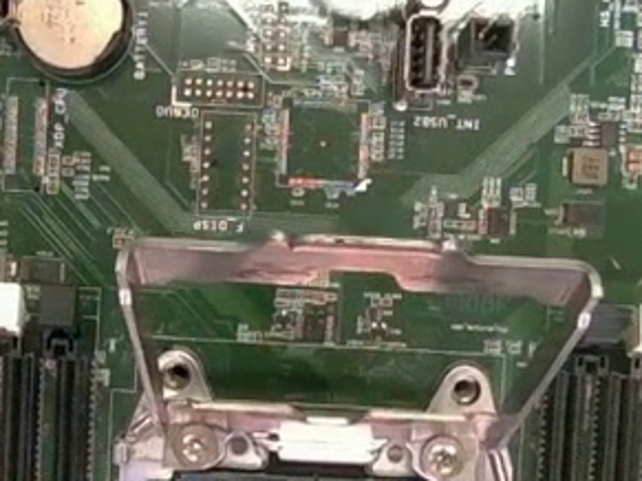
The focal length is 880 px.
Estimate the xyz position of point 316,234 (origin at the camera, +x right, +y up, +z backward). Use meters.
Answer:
(-0.001, 0.001, -0.176)

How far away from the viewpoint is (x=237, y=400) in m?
0.169

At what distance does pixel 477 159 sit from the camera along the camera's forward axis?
0.174 m

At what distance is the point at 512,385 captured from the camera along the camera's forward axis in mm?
173

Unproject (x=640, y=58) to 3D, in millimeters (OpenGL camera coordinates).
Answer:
(63, 36, -177)

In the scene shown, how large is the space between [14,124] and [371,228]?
7.2cm

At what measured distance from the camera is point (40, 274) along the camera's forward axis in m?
0.168

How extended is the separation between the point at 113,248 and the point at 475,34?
8.0 centimetres

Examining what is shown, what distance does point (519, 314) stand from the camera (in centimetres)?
17.3

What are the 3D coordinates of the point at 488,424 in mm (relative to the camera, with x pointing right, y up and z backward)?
(33, -36, -170)

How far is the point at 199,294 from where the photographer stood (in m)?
0.170

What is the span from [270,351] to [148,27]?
6.7 cm

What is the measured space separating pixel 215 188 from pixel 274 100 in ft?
0.068

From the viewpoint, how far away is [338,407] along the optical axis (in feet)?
0.559

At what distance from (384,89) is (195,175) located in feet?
0.133

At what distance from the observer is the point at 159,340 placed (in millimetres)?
170

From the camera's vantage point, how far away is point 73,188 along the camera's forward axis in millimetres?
169

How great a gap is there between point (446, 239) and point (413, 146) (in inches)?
0.76
